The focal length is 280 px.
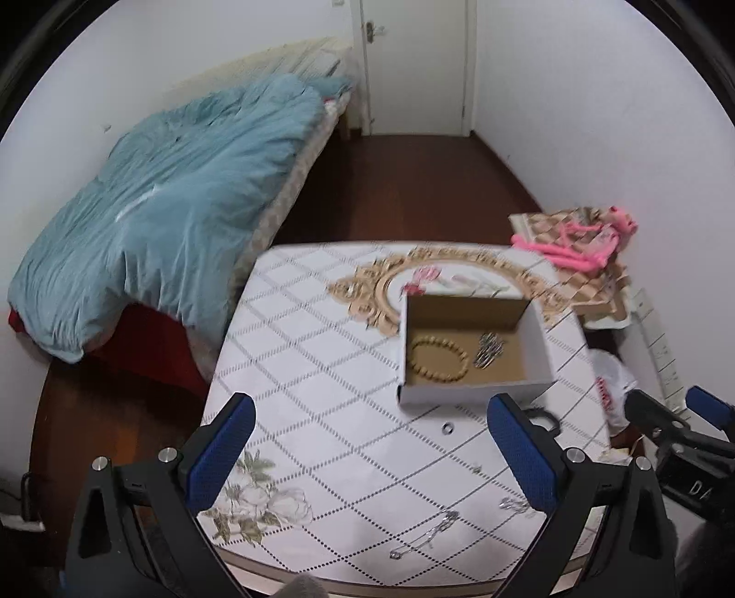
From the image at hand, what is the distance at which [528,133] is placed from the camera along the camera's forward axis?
1123 millimetres

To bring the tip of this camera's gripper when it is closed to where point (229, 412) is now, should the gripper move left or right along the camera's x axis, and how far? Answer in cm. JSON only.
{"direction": "left", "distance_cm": 5.2}

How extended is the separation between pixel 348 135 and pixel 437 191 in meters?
1.094

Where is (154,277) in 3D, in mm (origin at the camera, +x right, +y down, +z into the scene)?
(-322, -53, 331)

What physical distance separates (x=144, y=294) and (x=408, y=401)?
415 millimetres

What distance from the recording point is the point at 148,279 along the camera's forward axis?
12.95 inches

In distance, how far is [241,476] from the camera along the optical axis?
27.5 centimetres

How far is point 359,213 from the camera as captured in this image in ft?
4.306

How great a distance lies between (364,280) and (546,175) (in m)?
1.244

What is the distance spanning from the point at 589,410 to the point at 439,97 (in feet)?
7.675

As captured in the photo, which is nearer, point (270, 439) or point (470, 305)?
point (270, 439)

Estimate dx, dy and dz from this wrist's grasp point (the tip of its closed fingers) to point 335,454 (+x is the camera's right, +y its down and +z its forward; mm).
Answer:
(-39, 128, 164)

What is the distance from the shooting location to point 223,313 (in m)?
0.408

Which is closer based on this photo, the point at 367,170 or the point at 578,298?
the point at 578,298

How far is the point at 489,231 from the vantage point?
1.196 m

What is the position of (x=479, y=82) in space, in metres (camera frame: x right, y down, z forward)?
(0.839, -1.748, 1.489)

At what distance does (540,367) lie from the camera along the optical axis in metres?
0.291

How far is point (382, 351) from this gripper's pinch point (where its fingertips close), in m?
0.242

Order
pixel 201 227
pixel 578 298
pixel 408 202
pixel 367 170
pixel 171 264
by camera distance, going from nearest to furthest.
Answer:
pixel 171 264 < pixel 201 227 < pixel 578 298 < pixel 408 202 < pixel 367 170

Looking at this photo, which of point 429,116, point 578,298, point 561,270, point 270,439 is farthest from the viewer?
point 429,116

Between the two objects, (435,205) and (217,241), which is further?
(435,205)

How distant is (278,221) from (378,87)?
186.5cm

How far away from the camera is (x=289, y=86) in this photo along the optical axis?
1.071 meters

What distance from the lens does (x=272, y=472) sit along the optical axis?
0.920 feet

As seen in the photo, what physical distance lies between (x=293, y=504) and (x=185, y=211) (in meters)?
0.454

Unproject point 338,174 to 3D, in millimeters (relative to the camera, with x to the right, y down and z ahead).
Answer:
(-190, -852, 1593)

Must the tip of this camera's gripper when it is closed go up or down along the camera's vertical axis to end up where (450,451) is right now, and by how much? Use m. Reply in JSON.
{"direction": "down", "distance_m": 0.124}
